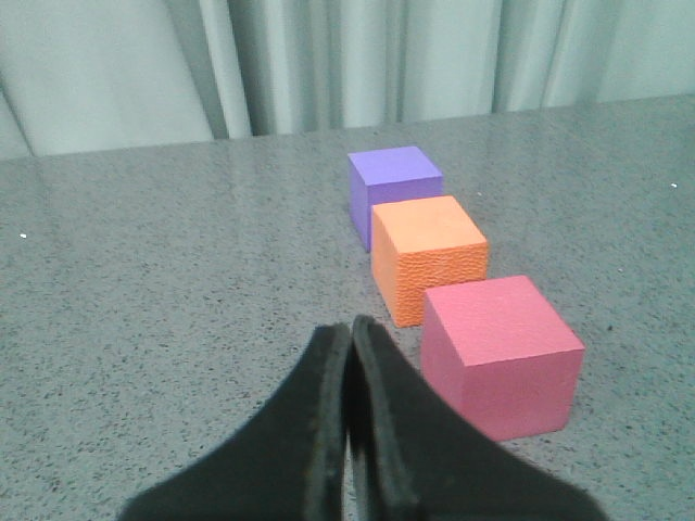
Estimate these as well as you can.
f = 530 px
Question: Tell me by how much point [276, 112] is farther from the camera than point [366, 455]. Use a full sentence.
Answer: Compared with point [366, 455], point [276, 112] is farther from the lens by 22.0 inches.

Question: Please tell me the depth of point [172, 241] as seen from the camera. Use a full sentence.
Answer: The distance between the lens and point [172, 241] is 17.6 inches.

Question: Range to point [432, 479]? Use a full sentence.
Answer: Along the camera's viewing axis, point [432, 479] is 2.5 inches out.

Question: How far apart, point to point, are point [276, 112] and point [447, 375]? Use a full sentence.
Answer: The real-world distance between point [276, 112] and point [447, 375] is approximately 18.1 inches.

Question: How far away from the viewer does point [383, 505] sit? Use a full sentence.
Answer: Along the camera's viewing axis, point [383, 505] is 2.6 inches out.

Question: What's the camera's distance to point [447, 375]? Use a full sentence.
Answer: The depth of point [447, 375] is 10.6 inches.

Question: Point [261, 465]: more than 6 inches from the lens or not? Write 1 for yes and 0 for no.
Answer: 0

